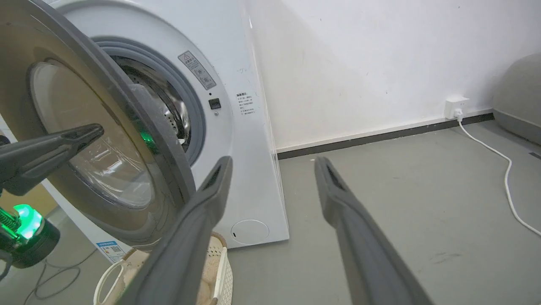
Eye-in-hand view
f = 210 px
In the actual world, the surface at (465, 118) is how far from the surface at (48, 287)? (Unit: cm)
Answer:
196.4
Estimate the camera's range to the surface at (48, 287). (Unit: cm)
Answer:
68.9
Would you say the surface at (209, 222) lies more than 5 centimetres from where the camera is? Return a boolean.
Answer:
true
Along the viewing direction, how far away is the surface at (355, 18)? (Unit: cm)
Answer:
81.7
